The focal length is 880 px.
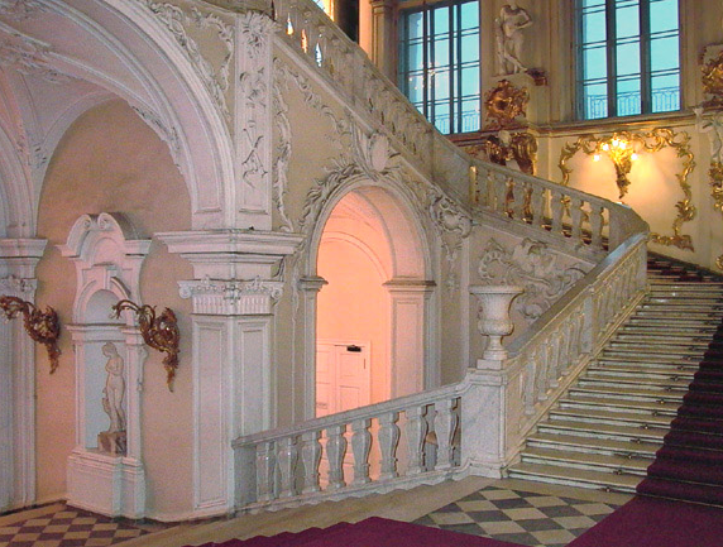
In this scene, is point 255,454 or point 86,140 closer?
point 255,454

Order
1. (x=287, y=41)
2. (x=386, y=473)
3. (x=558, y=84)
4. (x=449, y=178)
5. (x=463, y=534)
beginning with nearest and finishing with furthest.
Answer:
(x=463, y=534) → (x=386, y=473) → (x=287, y=41) → (x=449, y=178) → (x=558, y=84)

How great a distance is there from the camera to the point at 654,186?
44.1ft

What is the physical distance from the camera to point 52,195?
33.6 ft

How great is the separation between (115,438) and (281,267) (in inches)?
111

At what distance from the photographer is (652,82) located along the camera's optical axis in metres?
13.7

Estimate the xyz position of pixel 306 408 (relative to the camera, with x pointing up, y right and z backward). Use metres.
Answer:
(-1.41, -0.57, -9.18)

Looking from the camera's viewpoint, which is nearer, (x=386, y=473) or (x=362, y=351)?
(x=386, y=473)

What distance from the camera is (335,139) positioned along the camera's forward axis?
31.3 feet

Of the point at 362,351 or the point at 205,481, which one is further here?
the point at 362,351

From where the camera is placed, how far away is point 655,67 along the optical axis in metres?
13.7

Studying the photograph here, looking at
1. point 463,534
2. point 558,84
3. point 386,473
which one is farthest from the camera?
point 558,84

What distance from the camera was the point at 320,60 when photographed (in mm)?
9698

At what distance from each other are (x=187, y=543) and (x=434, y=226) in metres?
5.47

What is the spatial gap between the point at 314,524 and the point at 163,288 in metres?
3.48

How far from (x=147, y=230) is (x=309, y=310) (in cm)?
189

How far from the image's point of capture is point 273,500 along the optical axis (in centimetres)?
818

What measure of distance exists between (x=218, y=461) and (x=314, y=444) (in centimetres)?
99

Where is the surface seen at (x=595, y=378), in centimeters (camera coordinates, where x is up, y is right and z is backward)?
(-100, 224, -838)

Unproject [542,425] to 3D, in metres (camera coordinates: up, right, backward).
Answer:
(-1.32, 1.57, -7.61)

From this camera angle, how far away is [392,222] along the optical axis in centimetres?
1091

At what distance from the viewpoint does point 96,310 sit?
992 centimetres

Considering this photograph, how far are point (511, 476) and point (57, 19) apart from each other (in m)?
5.32
